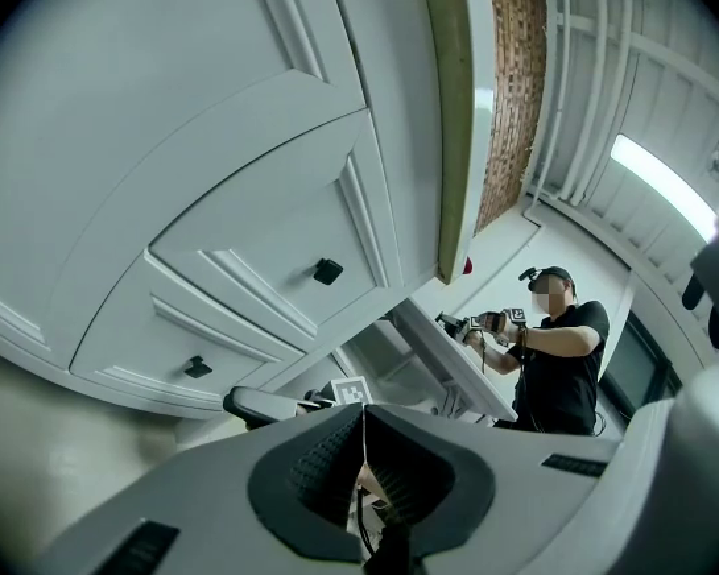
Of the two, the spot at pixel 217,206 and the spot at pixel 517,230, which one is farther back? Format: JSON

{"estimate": "spot at pixel 517,230"}

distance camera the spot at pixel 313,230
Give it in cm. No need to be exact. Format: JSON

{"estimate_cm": 21}

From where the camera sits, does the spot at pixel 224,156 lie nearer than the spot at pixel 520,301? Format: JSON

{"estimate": true}

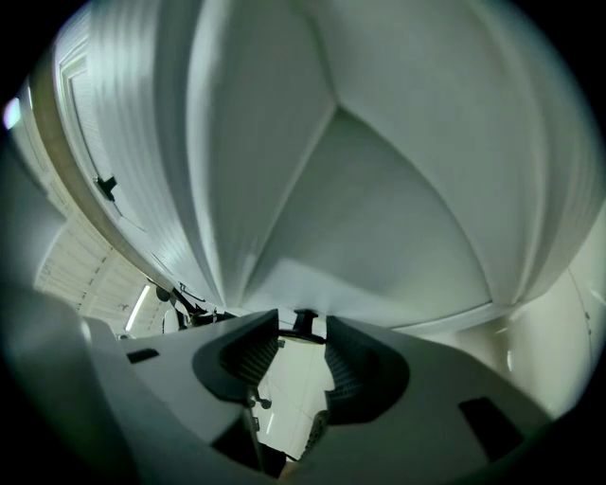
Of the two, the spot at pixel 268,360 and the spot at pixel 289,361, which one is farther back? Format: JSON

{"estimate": "spot at pixel 289,361"}

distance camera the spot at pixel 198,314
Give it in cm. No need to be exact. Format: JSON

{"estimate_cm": 76}

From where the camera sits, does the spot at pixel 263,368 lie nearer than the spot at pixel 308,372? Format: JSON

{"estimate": true}

